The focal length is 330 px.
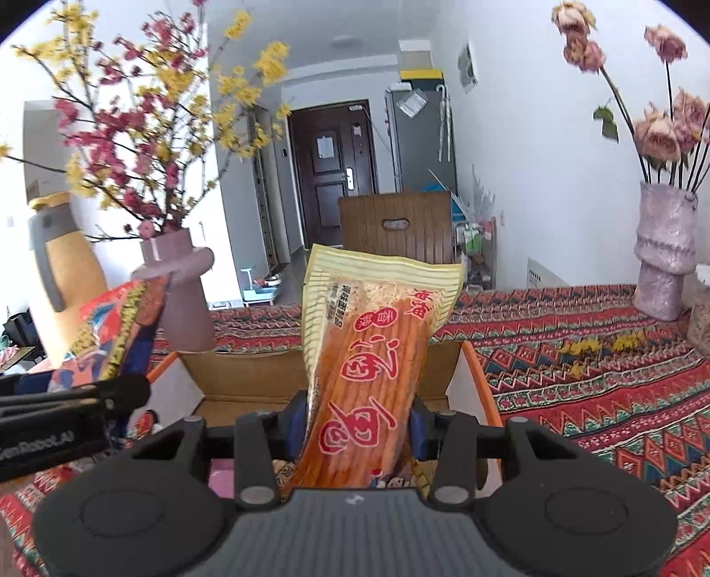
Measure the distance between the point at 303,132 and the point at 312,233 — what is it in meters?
1.514

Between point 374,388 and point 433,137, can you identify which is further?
point 433,137

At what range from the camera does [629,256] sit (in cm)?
64.3

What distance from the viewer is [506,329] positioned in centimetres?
45.6

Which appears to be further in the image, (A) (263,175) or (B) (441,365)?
(A) (263,175)

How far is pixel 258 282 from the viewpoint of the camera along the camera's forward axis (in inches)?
121.41

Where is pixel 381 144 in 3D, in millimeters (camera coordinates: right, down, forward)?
(343, -2384, 4034)

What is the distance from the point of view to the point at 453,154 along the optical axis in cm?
259.9

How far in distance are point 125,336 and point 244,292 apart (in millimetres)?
2892

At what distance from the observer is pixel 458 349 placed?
0.307 metres

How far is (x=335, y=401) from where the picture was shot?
0.125 metres

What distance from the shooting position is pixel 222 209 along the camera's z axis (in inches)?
99.06

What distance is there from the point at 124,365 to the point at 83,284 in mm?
303

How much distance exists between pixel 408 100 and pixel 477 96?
1.007 m

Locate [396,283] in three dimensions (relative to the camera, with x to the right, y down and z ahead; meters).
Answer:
(0.021, -0.019, 0.171)

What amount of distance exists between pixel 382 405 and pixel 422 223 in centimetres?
104.6

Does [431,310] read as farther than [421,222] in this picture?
No

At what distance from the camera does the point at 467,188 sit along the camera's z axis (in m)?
2.364

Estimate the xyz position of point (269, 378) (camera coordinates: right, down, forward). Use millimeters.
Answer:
(-95, 63, 349)

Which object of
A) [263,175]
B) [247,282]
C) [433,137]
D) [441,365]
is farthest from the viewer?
[263,175]

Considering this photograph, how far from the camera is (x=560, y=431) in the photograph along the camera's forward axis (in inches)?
10.20

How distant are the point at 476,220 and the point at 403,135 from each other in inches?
43.39

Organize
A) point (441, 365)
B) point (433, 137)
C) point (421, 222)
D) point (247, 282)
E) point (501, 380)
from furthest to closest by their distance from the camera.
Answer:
1. point (247, 282)
2. point (433, 137)
3. point (421, 222)
4. point (501, 380)
5. point (441, 365)
